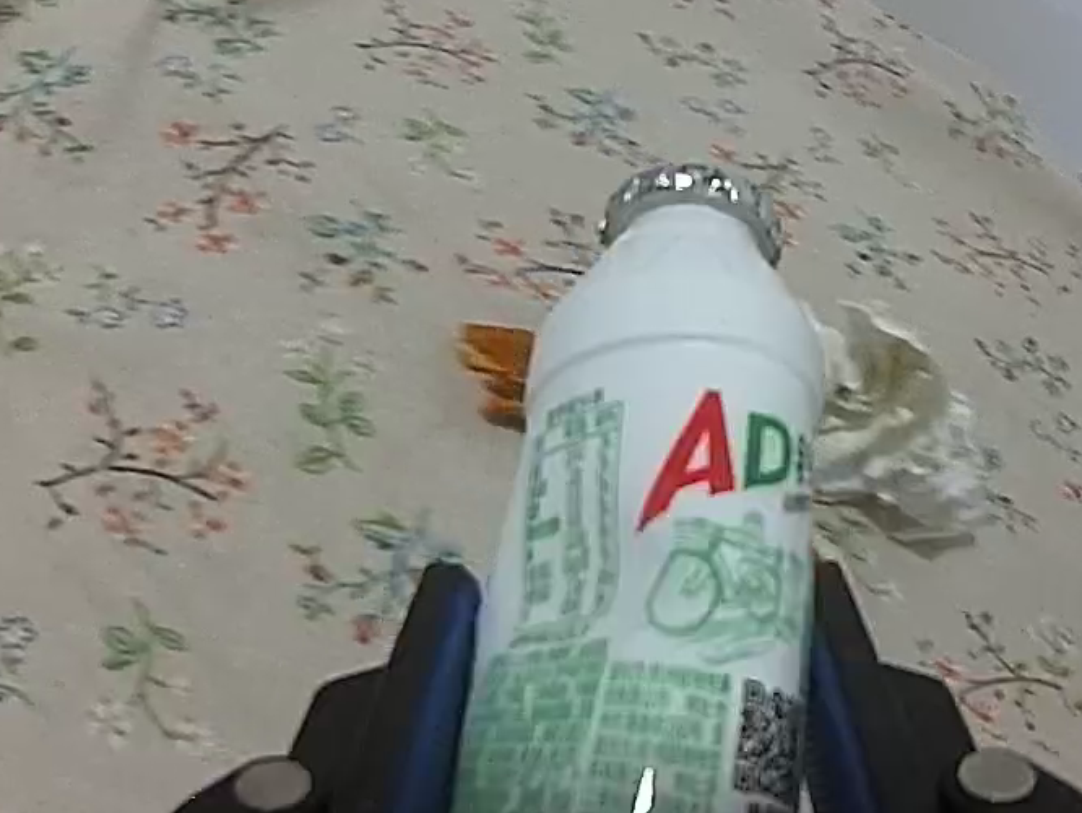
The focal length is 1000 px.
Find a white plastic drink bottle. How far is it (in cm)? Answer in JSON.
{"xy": [653, 623], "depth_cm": 9.5}
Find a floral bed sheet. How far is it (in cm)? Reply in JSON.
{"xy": [20, 330], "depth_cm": 24.0}
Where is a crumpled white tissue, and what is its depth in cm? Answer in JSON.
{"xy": [897, 436], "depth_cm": 29.1}
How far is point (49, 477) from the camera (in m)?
0.22
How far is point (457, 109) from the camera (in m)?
0.36
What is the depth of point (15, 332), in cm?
23.9
